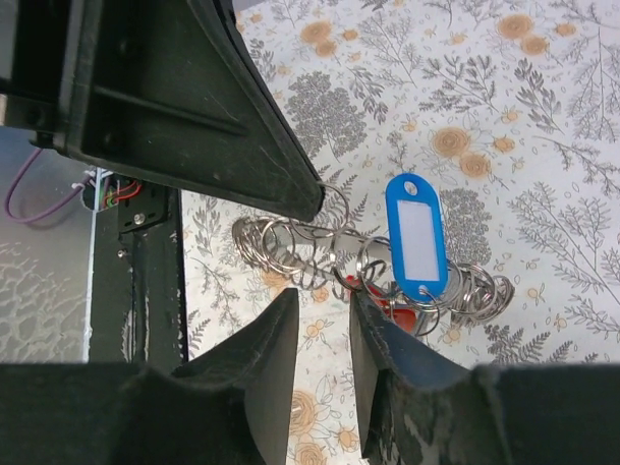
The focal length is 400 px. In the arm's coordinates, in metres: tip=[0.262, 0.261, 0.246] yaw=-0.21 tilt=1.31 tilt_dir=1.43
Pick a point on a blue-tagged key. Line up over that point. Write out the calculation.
Blue-tagged key: at (419, 265)
Spot straight below the gripper: (397, 376)
Offset right in the image ≈ 0.037 m
Offset up in the image ≈ 0.008 m
Image right, in the arm's axes = (cos(yaw), sin(yaw)) = (cos(-0.21), sin(-0.21)) = (0.978, -0.208)
Image up, in the arm's axes = (-sin(yaw), cos(yaw)) = (0.208, 0.978)
Move = offset right × image right + offset up × image up = 0.037 × (0.978, -0.208) + 0.008 × (0.208, 0.978) = (0.038, 0.000) m
New position = tip + move = (0.262, 0.261) + (0.038, 0.000) = (0.300, 0.261) m
Length of the move = √(0.038² + 0.000²) = 0.038 m
Already lined up (within 0.02 m)? 0.038 ≥ 0.02, so no
